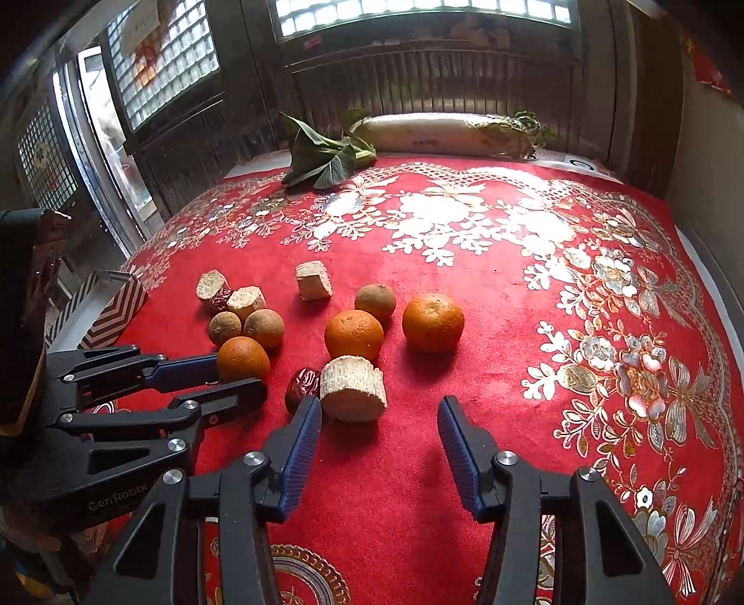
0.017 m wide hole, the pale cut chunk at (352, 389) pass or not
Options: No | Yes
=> No
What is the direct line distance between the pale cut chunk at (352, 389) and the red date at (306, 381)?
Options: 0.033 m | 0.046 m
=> 0.033 m
